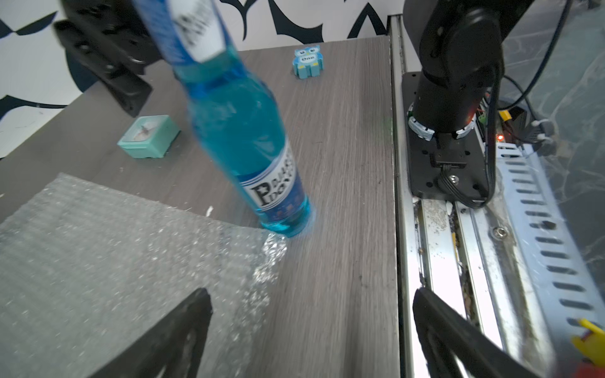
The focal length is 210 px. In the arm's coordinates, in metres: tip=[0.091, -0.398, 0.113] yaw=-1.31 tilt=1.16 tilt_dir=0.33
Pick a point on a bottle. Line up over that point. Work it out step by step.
Bottle: pixel (236, 120)
Going straight down, the gripper lands at: (327, 331)
Gap right in the image ≈ -0.032 m
Gap up in the image ≈ 0.079 m
Image right, in the arm's axes = (cos(yaw), sin(yaw)) = (cos(-1.31), sin(-1.31)) = (0.258, -0.966)
Image up, in the arm's axes = (-sin(yaw), cos(yaw)) = (0.966, 0.258)
Move = gap right × image right + gap up × image up = -0.032 × (0.258, -0.966) + 0.079 × (0.966, 0.258) = (0.068, 0.051) m
Target = tip + move = (0.091, -0.398) + (0.068, 0.051) = (0.159, -0.347) m
Distance to move = √(0.068² + 0.051²) = 0.085 m
Lined up to begin with (within 0.02 m)? 0.085 ≥ 0.02, so no
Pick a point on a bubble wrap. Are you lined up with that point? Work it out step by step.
Bubble wrap: pixel (106, 256)
Going straight down, the gripper lands at: (327, 331)
Gap right in the image ≈ -0.247 m
Gap up in the image ≈ 0.072 m
Image right, in the arm's axes = (cos(yaw), sin(yaw)) = (cos(-1.31), sin(-1.31)) = (0.258, -0.966)
Image up, in the arm's axes = (-sin(yaw), cos(yaw)) = (0.966, 0.258)
Move = gap right × image right + gap up × image up = -0.247 × (0.258, -0.966) + 0.072 × (0.966, 0.258) = (0.006, 0.257) m
Target = tip + move = (0.091, -0.398) + (0.006, 0.257) = (0.097, -0.141) m
Distance to move = √(0.006² + 0.257²) = 0.257 m
Lined up (within 0.02 m)? 0.257 ≥ 0.02, so no
